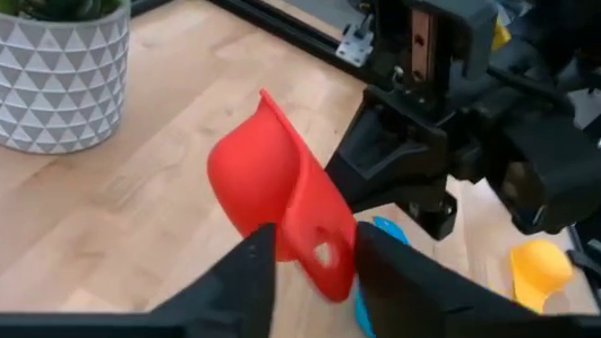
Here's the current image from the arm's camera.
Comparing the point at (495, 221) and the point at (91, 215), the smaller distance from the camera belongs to the point at (91, 215).
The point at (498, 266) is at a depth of 449 mm.
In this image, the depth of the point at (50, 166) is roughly 301 mm.
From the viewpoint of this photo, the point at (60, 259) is 252 mm away.
